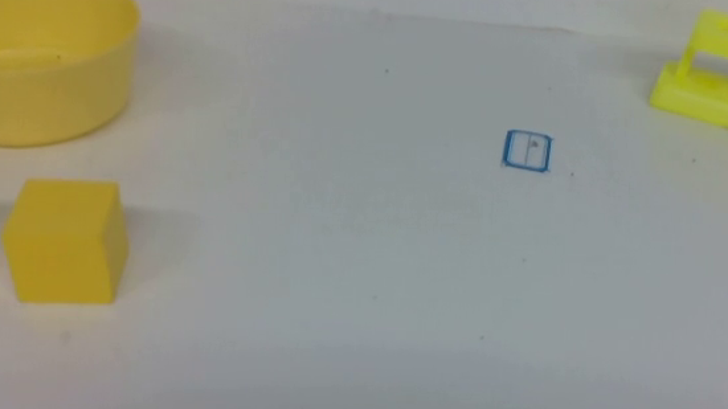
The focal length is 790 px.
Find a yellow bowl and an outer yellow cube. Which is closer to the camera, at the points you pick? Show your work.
Yellow bowl: pixel (53, 31), depth ~ 46.4 cm
Outer yellow cube: pixel (65, 236), depth ~ 30.5 cm
Compare the depths: 30.5 < 46.4
Closer to the camera: outer yellow cube
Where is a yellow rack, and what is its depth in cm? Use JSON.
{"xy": [727, 102], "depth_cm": 47.9}
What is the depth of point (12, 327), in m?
0.32
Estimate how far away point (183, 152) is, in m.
0.42
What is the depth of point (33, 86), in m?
0.38
